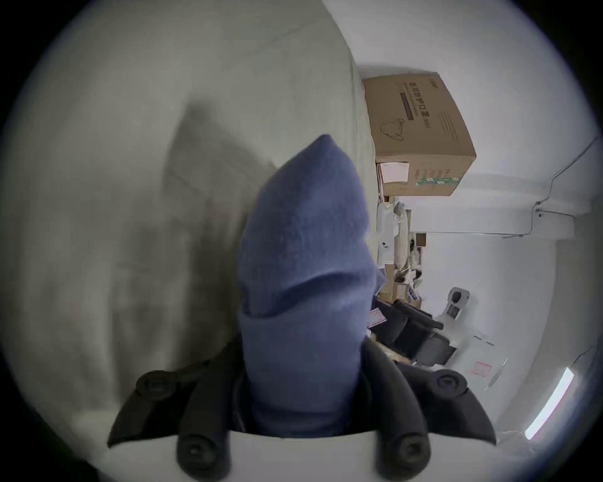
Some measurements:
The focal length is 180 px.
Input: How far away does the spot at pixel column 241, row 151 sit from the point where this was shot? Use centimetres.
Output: 8.4 centimetres or so.
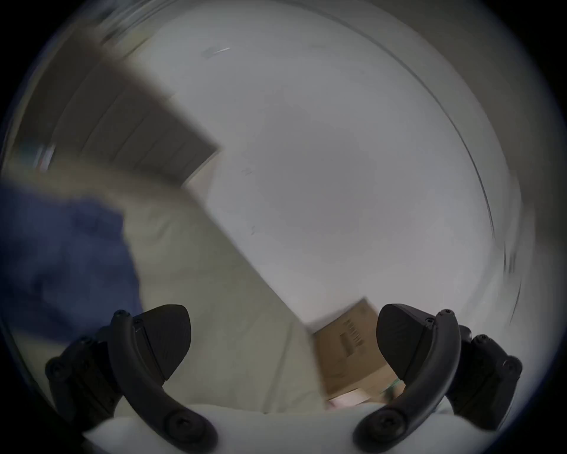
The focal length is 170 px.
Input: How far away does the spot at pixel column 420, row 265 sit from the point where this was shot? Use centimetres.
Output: 110.8 centimetres or so.
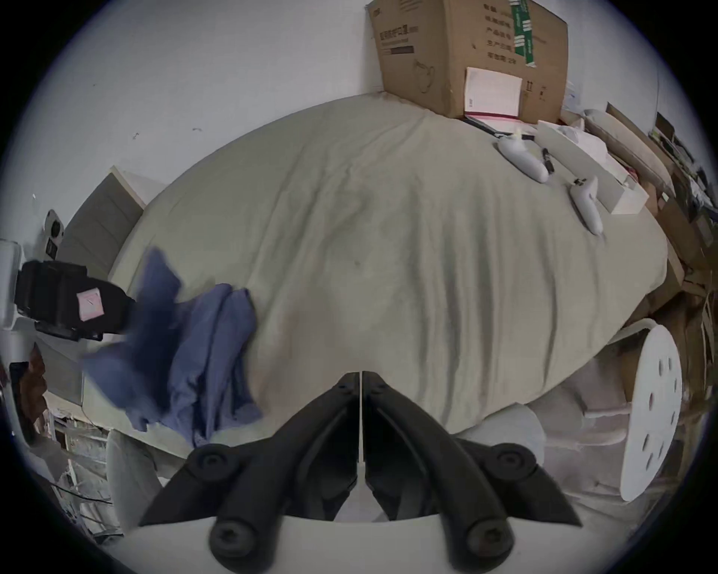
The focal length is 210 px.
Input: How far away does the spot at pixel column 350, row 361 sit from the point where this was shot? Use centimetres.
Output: 17.3 centimetres or so.
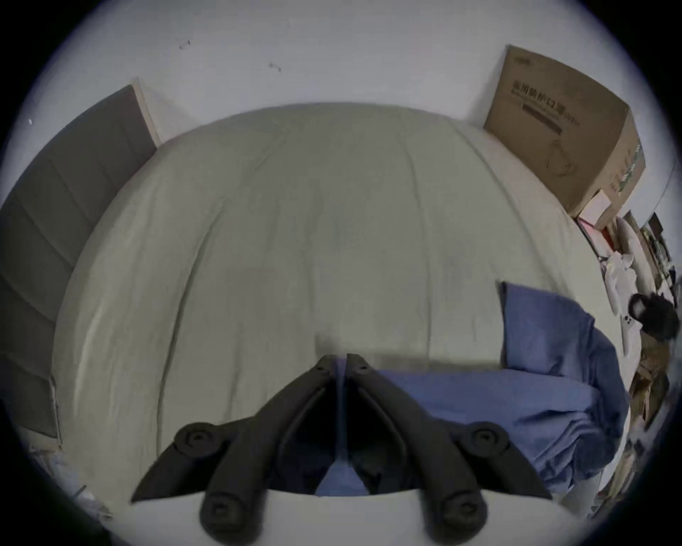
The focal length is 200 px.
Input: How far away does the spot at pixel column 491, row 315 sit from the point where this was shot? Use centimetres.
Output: 18.1 centimetres or so.
